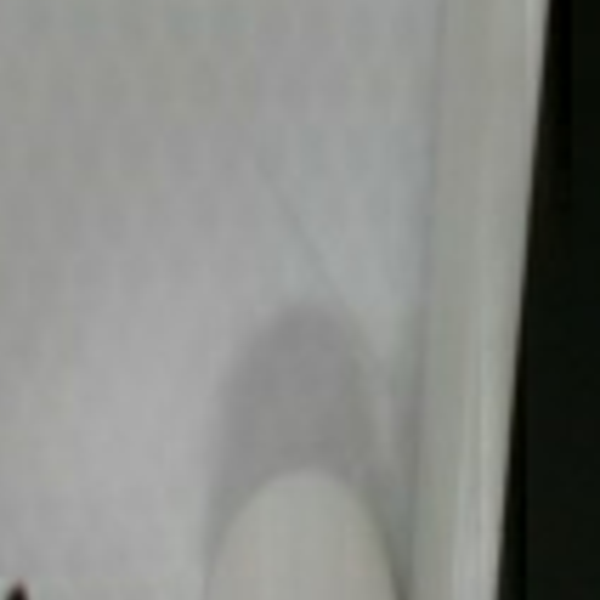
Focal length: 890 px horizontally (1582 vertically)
As far as I can tell, the point at x=580, y=438 is 16cm from the camera.
As far as I can tell, the point at x=116, y=472 is 15cm from the camera.
As far as I can tell, the point at x=263, y=59 is 13cm from the camera.
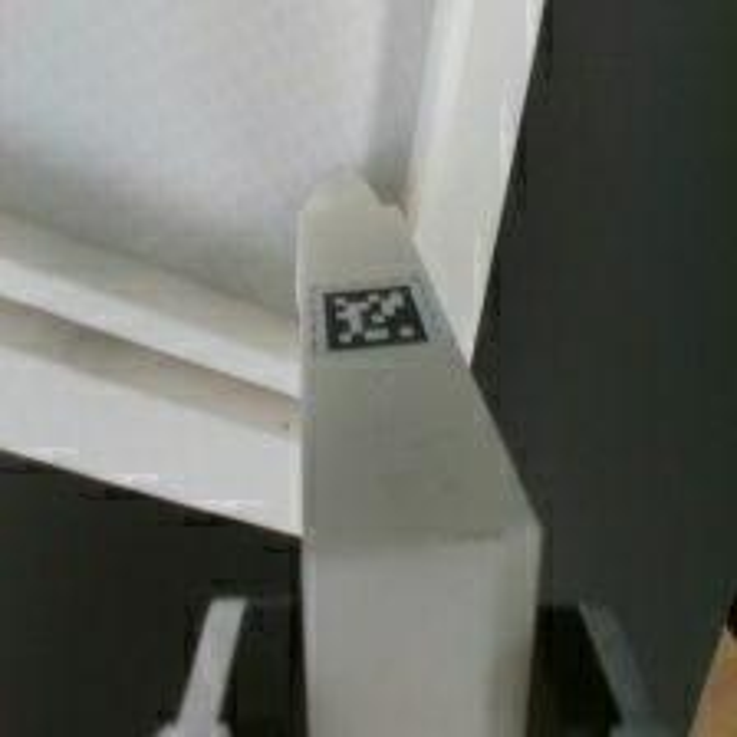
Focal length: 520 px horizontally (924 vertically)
As far as I can tell, the point at x=149, y=482 is 17cm from the camera.
As far as I can tell, the point at x=623, y=403 is 23cm from the camera.
As far as I can tell, the point at x=8, y=337 is 16cm from the camera.
